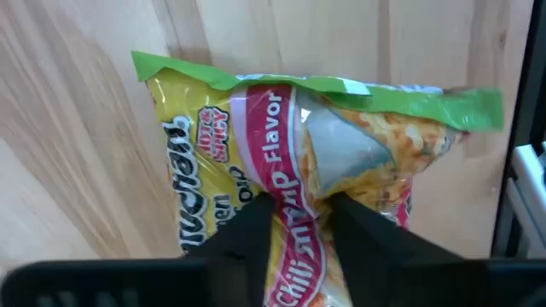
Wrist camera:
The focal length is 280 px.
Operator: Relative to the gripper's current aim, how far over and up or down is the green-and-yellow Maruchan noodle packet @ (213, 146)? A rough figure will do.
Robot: 30 mm to the left, 27 mm up.
